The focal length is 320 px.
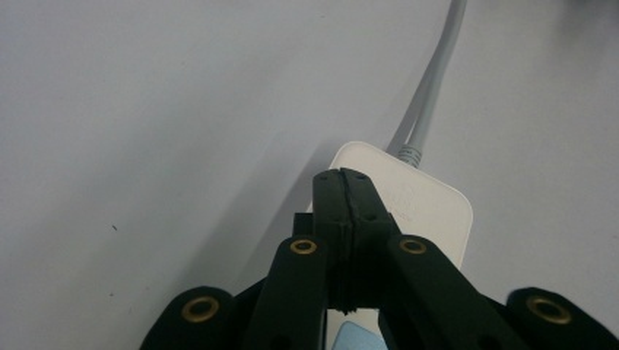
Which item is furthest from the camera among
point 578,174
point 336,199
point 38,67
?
point 578,174

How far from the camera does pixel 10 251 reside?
140mm

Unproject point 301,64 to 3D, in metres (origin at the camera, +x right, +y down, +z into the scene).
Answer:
(-0.005, -0.070, 0.201)

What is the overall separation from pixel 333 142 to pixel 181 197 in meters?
0.088

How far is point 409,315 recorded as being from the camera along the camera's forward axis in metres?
0.058

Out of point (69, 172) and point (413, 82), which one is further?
point (413, 82)

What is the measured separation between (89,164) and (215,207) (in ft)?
0.220

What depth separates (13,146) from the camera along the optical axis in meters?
0.157

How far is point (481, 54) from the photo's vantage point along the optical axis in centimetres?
22.8

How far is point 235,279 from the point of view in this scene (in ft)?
0.493

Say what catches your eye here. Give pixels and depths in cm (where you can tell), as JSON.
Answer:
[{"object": "cord", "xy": [429, 102]}, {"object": "strip", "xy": [429, 209], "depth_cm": 14.6}]

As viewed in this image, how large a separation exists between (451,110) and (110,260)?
0.211 metres

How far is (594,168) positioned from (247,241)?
226 mm

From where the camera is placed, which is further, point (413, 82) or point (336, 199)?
point (413, 82)

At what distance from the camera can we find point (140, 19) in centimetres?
19.5

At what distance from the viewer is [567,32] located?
0.252 meters

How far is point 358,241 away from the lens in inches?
3.02

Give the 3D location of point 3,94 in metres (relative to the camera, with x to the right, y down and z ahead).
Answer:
(-0.160, -0.043, 0.165)
